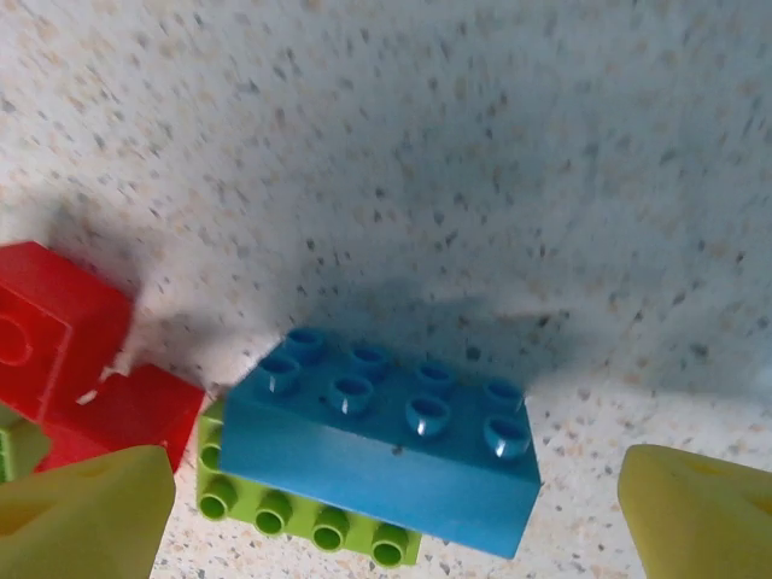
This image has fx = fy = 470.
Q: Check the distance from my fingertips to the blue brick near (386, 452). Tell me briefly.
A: From the end effector fingertips to the blue brick near (386, 452) it is 5 mm.
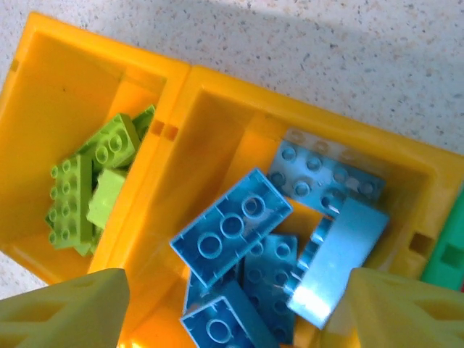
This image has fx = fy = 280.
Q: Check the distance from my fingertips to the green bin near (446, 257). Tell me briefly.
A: From the end effector fingertips to the green bin near (446, 257) it is 74 mm.
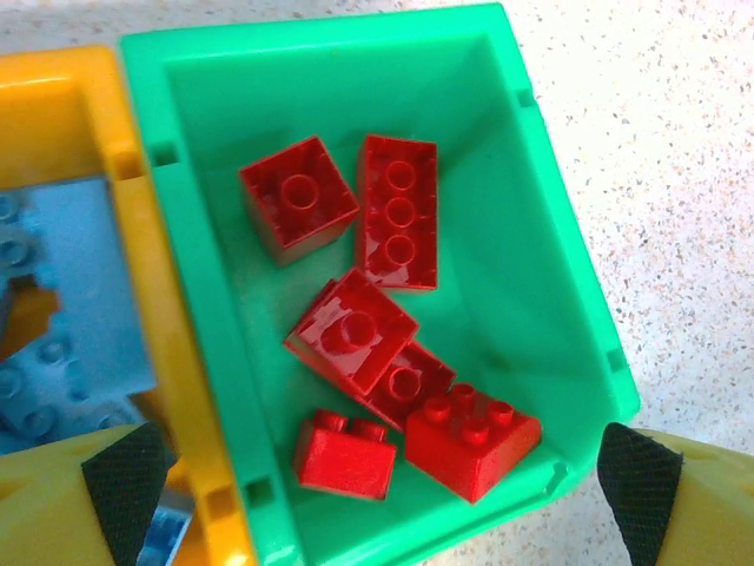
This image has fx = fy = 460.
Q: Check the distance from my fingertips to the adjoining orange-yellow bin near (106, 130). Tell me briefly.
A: From the end effector fingertips to the adjoining orange-yellow bin near (106, 130) it is 106 mm.
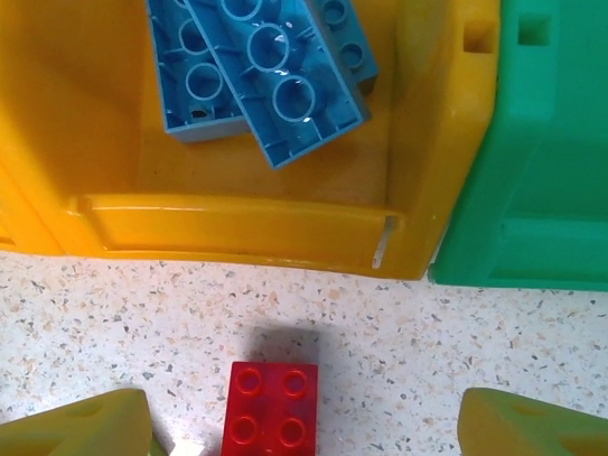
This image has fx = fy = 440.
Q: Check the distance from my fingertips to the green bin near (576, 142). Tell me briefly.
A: From the end effector fingertips to the green bin near (576, 142) it is 146 mm.
